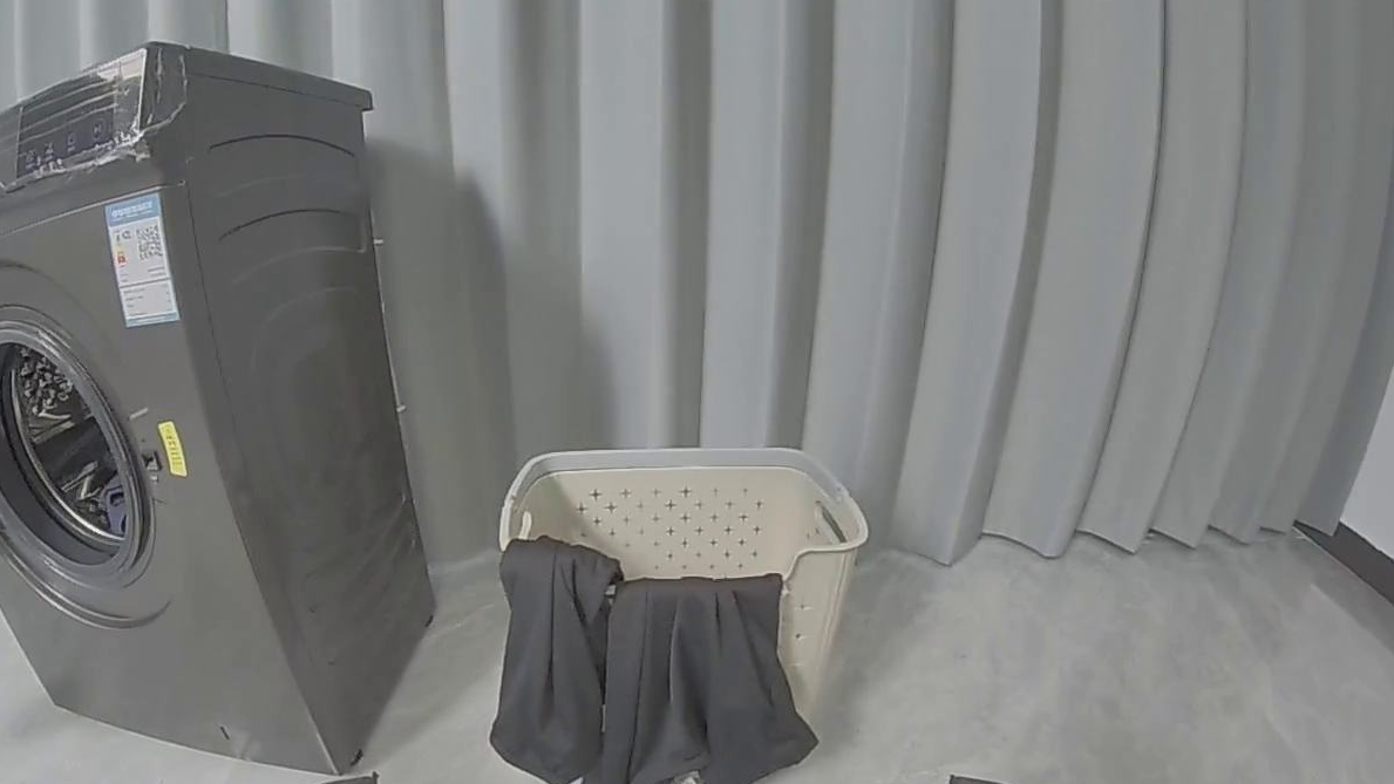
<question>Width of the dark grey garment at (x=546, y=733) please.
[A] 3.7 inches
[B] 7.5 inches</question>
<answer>[A] 3.7 inches</answer>
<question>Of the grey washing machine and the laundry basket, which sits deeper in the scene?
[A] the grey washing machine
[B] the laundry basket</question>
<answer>[B] the laundry basket</answer>
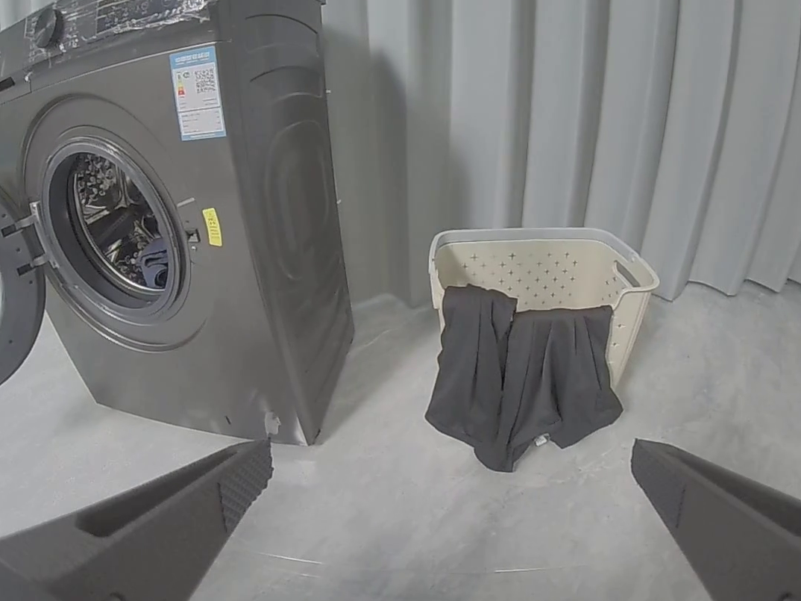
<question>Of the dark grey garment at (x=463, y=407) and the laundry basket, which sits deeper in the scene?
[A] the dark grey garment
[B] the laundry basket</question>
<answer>[B] the laundry basket</answer>
